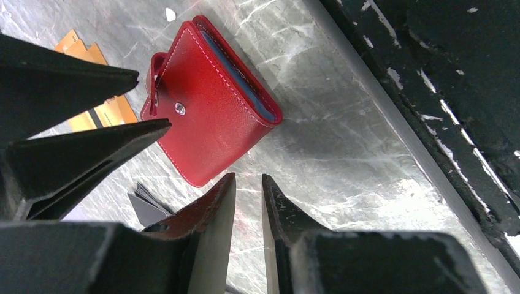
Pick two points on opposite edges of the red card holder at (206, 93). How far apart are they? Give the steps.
Physical span: about 8.1 cm
Opposite edges: (158, 52), (241, 155)
Span in the image = sqrt((241 - 158)^2 + (155 - 52)^2) = 132 px
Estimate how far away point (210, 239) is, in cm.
7.8
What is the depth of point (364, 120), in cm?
12.3
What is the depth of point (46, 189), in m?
0.10
